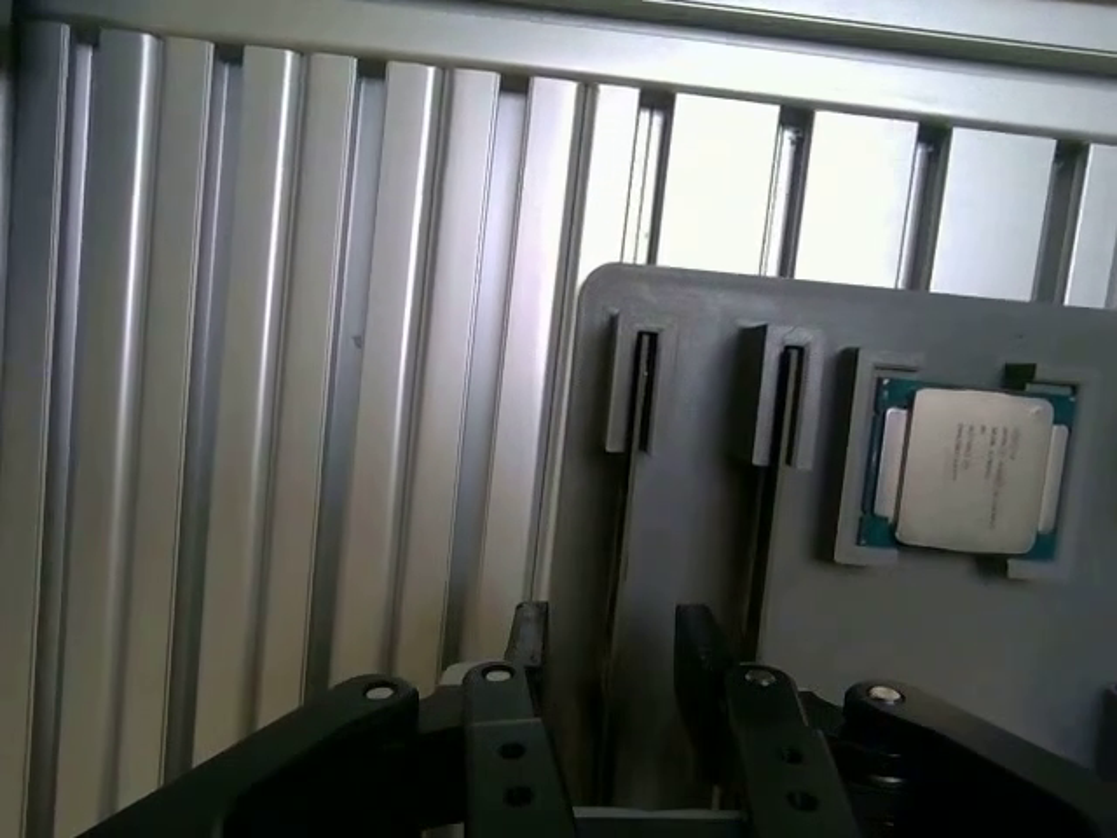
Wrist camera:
**check: width of the processor chip at (974, 461) < 90 mm? Write 1 for yes and 0 for no.**
1

**Estimate depth: the processor chip at (974, 461). No need to be exact.**
178 mm from the camera.

